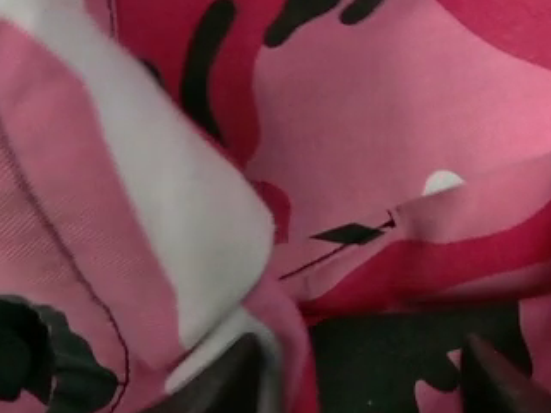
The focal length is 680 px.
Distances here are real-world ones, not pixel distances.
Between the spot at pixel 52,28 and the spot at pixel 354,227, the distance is 10.4 cm.
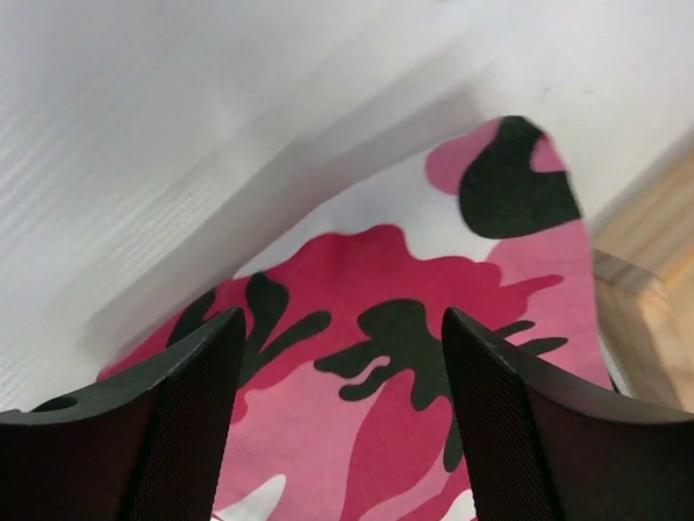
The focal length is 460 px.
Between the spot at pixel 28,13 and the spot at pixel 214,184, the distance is 8.0 cm.
